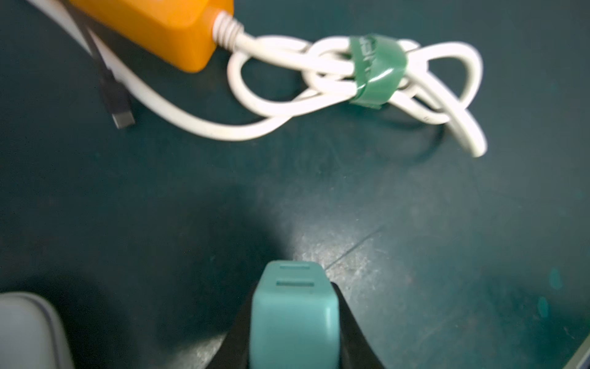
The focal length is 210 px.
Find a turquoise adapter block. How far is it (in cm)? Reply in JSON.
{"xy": [296, 315], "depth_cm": 6.5}
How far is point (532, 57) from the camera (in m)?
0.197
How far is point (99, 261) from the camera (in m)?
0.096
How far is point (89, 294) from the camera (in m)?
0.094
